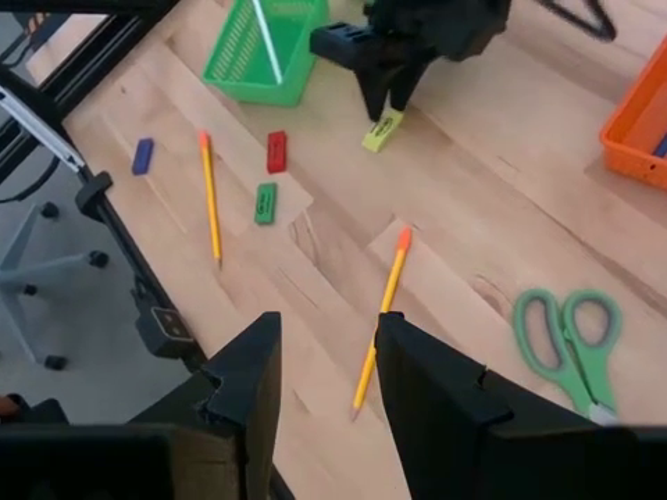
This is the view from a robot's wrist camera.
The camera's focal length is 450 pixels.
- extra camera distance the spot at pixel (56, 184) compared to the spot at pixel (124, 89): 1194 millimeters
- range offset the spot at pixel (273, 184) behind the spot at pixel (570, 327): 129 millimeters
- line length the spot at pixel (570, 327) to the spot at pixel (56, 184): 2030 millimeters
